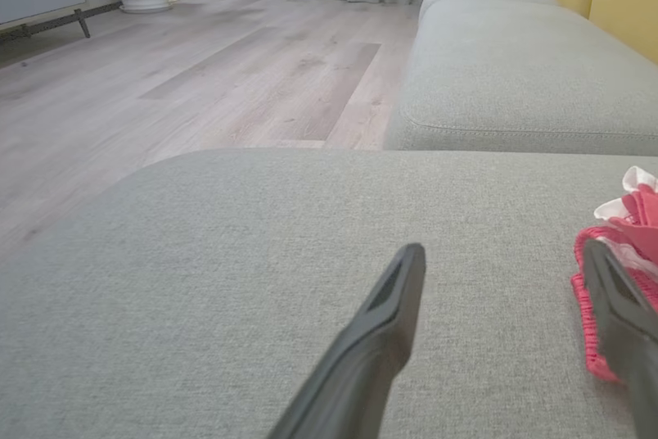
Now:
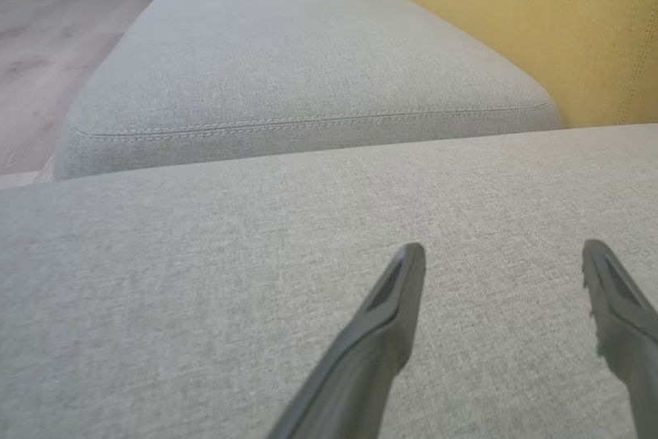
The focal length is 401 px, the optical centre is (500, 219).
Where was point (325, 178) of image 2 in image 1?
[584, 171]
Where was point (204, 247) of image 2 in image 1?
[537, 196]
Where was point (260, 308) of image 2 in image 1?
[575, 227]
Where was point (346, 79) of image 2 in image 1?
[573, 104]
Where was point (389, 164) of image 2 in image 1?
[621, 168]
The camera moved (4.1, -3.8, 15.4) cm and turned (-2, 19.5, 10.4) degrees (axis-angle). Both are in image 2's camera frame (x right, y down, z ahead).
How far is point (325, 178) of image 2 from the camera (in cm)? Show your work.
Match in image 1: (584, 171)
Lens distortion: small
With the camera's turn undone = (584, 171) rotated by (2, -19.5, -10.4) degrees = (435, 155)
Disparity in x = 435 - 325 = 110 px
Pixels from centre = 435 - 500 = -65 px
Depth = (focal length * move right - pixels from centre * move ahead) / disparity = (401 * 4.1 - (-65) * 15.4) / 110 = (1644.1 - (-1001)) / 110 = 2645.1 / 110 = 24.0 cm
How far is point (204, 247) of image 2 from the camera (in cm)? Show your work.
Match in image 1: (537, 196)
Lens distortion: small
With the camera's turn undone = (537, 196) rotated by (2, -19.5, -10.4) degrees = (393, 187)
Disparity in x = 393 - 204 = 189 px
Pixels from centre = 393 - 500 = -107 px
Depth = (focal length * move right - pixels from centre * move ahead) / disparity = (401 * 4.1 - (-107) * 15.4) / 189 = (1644.1 - (-1647.8)) / 189 = 3291.9 / 189 = 17.4 cm
